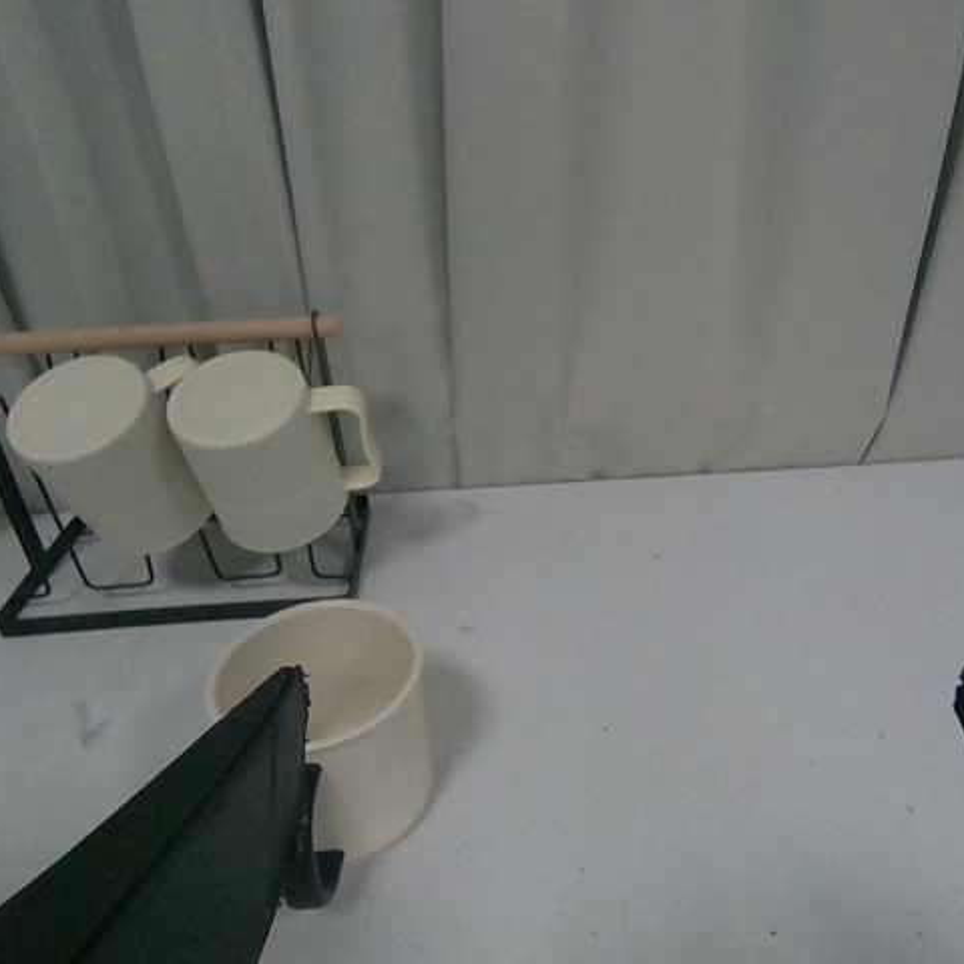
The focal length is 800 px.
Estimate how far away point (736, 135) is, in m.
0.51
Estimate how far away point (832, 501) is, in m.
0.64
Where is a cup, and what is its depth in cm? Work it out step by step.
Location: (360, 653)
Endpoints: (268, 619), (423, 809)
Size in the image = √((423 - 268)² + (809 - 619)²) = 245 px
Actual size ≈ 11.8 cm
Depth = focal length × actual size / size in the image = 800 × 11.8 / 245 = 38.5 cm
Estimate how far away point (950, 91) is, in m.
0.49
